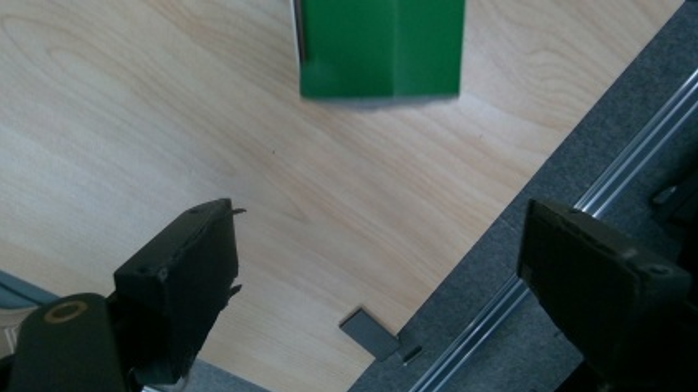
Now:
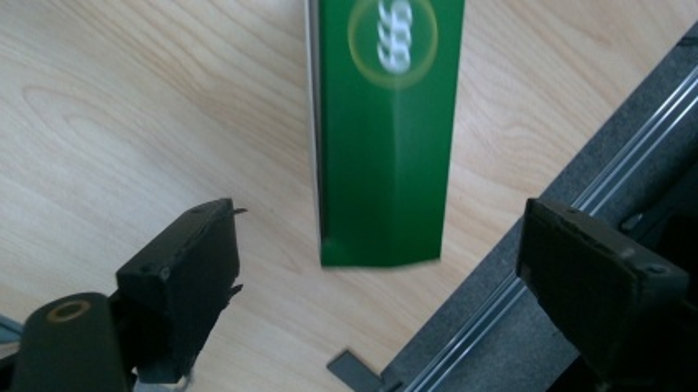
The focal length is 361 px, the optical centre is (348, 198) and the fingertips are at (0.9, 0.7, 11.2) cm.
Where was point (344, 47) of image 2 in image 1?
out of view
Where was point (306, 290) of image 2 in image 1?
[315, 242]
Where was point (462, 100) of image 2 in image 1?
[479, 18]
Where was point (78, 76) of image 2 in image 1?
[57, 3]
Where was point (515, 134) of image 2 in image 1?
[541, 61]
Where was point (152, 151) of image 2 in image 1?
[142, 87]
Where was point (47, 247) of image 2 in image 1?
[39, 195]
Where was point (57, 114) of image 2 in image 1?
[38, 47]
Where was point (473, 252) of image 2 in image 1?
[496, 198]
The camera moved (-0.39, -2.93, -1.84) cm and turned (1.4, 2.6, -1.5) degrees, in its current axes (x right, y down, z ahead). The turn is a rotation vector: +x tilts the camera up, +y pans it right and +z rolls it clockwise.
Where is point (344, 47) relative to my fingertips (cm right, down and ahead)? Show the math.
Match in image 1: out of view, so can't triangulate
Estimated depth ≈ 6.3 cm
Right of the camera = (x - centre x) × depth / focal length = (344 - 348) × 6.3 / 361 = -0.1 cm
Down from the camera = (y - centre y) × depth / focal length = (47 - 198) × 6.3 / 361 = -2.6 cm
From the fingertips = (right, down, depth) - fingertips = (-0.1, -2.6, 6.3) - (0.9, 0.7, 11.2) = (-1.0, -3.3, -4.9) cm
If I closed now, would that point be between the fingertips? no
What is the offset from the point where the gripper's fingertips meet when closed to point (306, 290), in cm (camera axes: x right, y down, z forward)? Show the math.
Match in image 1: (315, 242)
Lens distortion: small
Without the rotation = (315, 242) rotated by (-1.4, -2.6, 1.5) degrees = (297, 250)
Disparity in y = 250 - 290 = -40 px
Pixels from centre = 250 - 198 = 52 px
Depth = (focal length × move down - pixels from centre × move ahead) / disparity = (361 × (-2.93) - 52 × (-1.84)) / (-40) = (-1057.73 - (-95.68)) / (-40) = -962.05 / (-40) = 24.1 cm
Right of the camera = (x - centre x) × depth / focal length = (306 - 348) × 24.1 / 361 = -2.8 cm
Down from the camera = (y - centre y) × depth / focal length = (290 - 198) × 24.1 / 361 = 6.1 cm
From the fingertips = (right, down, depth) - fingertips = (-2.8, 6.1, 24.1) - (0.9, 0.7, 11.2) = (-3.7, 5.4, 12.9) cm
If I closed now, would that point be between the fingertips? no
